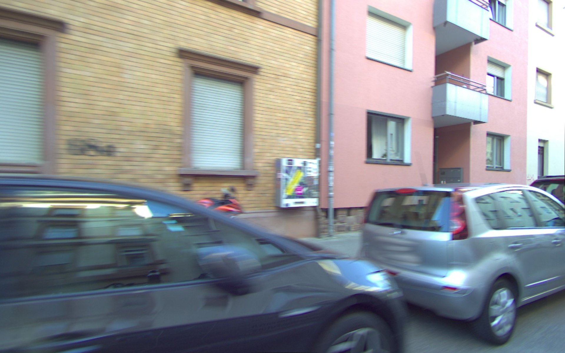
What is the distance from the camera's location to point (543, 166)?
13.7 m

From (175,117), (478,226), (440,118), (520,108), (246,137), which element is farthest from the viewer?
(520,108)

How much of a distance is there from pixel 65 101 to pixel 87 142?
67 centimetres

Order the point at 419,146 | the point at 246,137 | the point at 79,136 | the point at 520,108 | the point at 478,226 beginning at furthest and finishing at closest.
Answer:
the point at 520,108 → the point at 419,146 → the point at 246,137 → the point at 79,136 → the point at 478,226

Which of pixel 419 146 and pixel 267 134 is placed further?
pixel 419 146

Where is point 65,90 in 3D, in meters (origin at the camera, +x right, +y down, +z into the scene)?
(-3.43, -1.33, 4.54)

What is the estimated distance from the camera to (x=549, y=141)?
13.9 m

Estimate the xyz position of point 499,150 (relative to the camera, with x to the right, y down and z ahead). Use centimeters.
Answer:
(885, -113, 1195)

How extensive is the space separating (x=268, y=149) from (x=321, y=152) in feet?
4.62

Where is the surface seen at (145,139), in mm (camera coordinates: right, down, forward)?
(-2457, -661, 5104)

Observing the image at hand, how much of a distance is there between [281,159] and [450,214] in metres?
3.88

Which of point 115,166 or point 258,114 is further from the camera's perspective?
point 258,114

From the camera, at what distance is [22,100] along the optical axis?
444cm

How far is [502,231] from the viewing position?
118 inches

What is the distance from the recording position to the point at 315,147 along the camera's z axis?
6925mm

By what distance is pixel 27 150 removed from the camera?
14.6 feet

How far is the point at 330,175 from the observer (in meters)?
7.02

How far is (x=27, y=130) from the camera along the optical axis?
4485 millimetres

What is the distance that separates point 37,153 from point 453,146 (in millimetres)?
11893

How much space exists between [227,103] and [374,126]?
4965mm

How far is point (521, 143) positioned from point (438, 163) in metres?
4.35

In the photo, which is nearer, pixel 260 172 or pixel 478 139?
pixel 260 172

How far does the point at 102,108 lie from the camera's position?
189 inches
